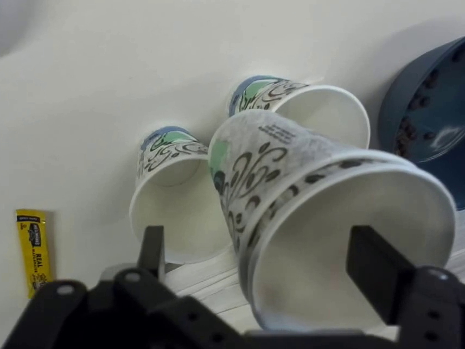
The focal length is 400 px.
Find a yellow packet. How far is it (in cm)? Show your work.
Pixel: (34, 250)
Endpoints: (21, 254), (49, 250)
Size in pixels = sqrt((49 - 21)**2 + (254 - 250)**2) = 28 px
Real size ~ 2.7 cm
Depth = focal length * real size / size in pixels = 400 * 2.7 / 28 = 38.6 cm
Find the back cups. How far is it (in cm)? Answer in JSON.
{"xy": [183, 207], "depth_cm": 37.1}
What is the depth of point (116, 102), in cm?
34.3
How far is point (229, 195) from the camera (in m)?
0.197
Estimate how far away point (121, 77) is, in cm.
33.4
